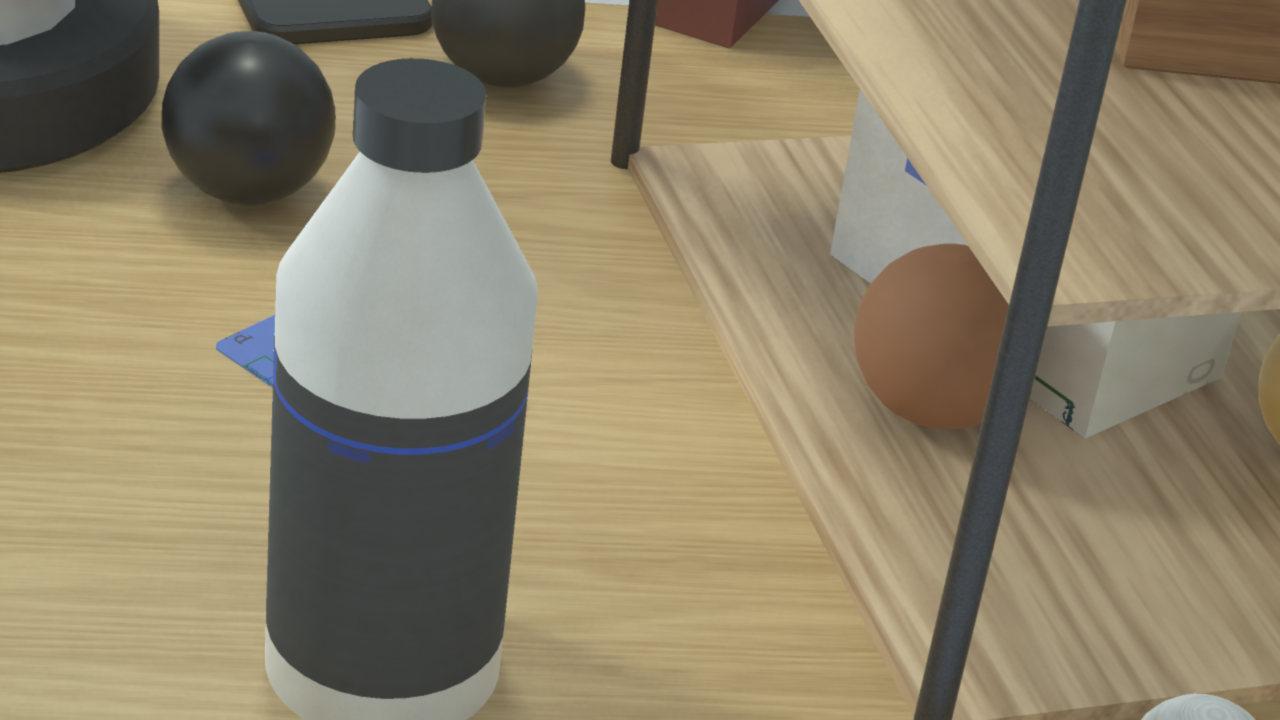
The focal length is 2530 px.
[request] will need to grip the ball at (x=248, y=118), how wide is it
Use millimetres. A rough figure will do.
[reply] 56 millimetres
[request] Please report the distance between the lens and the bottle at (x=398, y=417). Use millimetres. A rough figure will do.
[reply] 592 millimetres
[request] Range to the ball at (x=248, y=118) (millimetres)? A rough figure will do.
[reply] 816 millimetres
